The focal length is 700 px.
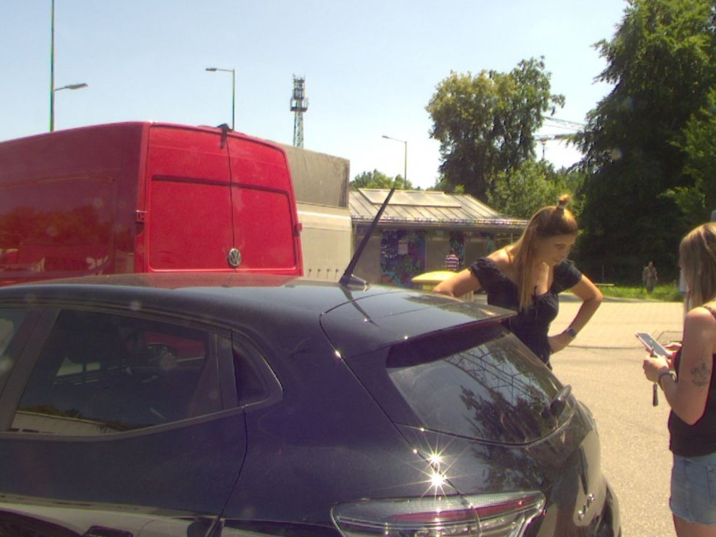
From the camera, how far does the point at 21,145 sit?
581 centimetres

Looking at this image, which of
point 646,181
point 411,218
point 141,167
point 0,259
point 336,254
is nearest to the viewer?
point 141,167

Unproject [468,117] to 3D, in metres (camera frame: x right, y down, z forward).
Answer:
(9.65, -12.71, 61.71)

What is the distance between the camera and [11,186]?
19.3 ft

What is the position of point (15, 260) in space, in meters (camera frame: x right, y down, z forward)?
(-2.78, -0.06, 5.66)

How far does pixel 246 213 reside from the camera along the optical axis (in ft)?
18.5

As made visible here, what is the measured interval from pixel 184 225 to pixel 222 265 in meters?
0.45

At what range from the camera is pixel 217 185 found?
5.40 m

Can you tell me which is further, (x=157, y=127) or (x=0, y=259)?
(x=0, y=259)

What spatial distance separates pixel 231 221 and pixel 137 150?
3.02 feet

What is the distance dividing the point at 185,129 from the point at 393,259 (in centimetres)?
2439

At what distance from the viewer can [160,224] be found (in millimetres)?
4982

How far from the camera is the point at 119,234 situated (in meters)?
4.93

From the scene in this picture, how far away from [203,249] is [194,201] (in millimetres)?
346

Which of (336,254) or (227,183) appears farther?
(336,254)

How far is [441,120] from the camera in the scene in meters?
63.9

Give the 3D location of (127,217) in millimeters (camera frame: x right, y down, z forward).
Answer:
(-1609, -343, 4900)

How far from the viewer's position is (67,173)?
5.35 m

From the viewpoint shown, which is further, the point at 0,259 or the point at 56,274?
the point at 0,259

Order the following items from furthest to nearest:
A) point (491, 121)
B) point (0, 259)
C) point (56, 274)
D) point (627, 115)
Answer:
point (491, 121)
point (627, 115)
point (0, 259)
point (56, 274)

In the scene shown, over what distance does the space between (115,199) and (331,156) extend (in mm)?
4558

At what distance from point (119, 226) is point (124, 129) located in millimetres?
700

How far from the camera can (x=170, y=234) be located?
504 cm
